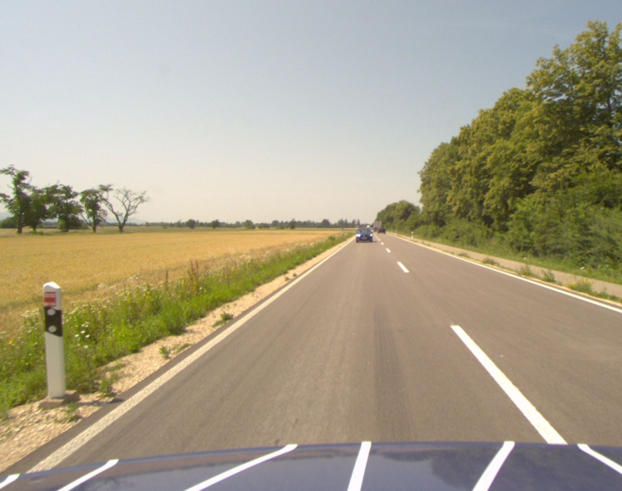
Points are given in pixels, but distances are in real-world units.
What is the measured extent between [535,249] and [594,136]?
26.8 feet

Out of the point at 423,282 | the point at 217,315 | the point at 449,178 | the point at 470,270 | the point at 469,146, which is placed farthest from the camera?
the point at 449,178

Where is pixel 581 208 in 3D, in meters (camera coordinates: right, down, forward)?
(11.71, -1.57, 16.64)

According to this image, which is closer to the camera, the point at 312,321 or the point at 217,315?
the point at 312,321

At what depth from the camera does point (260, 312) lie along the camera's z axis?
29.0ft

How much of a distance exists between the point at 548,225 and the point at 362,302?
15.8m

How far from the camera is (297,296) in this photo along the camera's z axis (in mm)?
10783

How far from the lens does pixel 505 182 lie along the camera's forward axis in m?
28.5

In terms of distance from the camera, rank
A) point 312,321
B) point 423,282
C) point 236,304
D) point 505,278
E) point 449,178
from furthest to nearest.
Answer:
point 449,178, point 505,278, point 423,282, point 236,304, point 312,321

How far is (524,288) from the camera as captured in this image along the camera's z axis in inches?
429

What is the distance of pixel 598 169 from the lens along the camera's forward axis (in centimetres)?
2105

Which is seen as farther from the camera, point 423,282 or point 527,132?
point 527,132

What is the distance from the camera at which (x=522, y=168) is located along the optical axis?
94.1 feet

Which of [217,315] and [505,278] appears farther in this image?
[505,278]

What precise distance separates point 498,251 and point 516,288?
1862cm

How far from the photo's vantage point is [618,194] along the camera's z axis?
19.1 meters

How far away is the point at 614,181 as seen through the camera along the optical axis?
18583 millimetres

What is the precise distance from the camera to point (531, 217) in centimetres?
2250

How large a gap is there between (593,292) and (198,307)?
10482 mm

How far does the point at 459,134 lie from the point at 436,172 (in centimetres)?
1976

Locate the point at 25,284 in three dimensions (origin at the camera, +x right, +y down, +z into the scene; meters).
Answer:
(-8.99, 1.22, 15.11)

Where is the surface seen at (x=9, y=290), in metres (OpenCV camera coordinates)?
(-8.48, 1.28, 13.57)

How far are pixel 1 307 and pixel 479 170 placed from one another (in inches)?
1344
